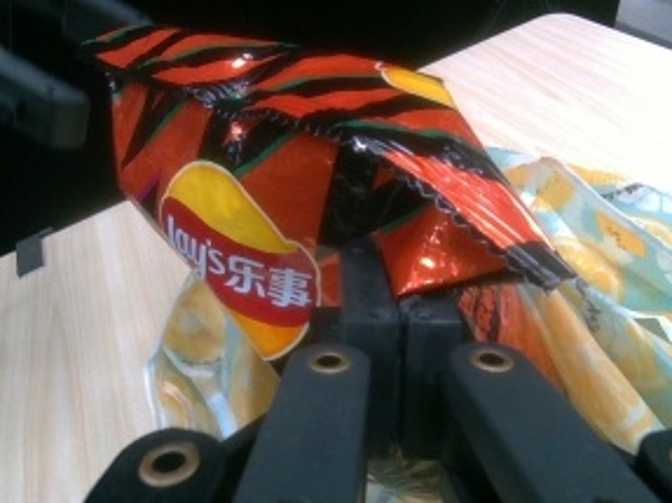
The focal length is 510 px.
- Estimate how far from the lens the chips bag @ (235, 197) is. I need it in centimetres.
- 12.3 centimetres.
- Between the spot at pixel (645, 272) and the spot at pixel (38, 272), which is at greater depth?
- The spot at pixel (38, 272).
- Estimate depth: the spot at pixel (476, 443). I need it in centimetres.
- 6.2 centimetres.
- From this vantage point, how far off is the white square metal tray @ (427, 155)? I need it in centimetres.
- I can't spot any white square metal tray.
